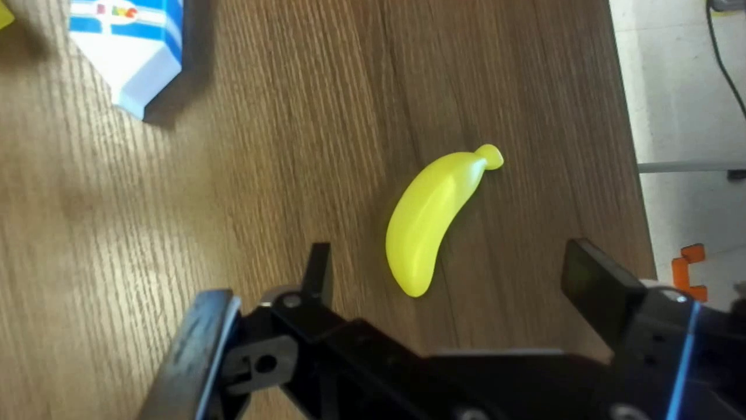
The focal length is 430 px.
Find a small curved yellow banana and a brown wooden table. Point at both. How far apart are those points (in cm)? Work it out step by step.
Small curved yellow banana: pixel (429, 215), depth: about 25.6 cm
Brown wooden table: pixel (262, 146), depth: about 24.9 cm
Gap across the image: about 10.6 cm
Depth gap = 25.6 - 24.9 = 0.7 cm
Straight-line distance = sqrt(gap across the image^2 + depth gap^2) = sqrt(10.6^2 + 0.7^2) = 10.6 cm
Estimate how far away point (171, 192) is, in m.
0.231
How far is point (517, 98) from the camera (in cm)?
30.0
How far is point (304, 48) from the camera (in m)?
0.256
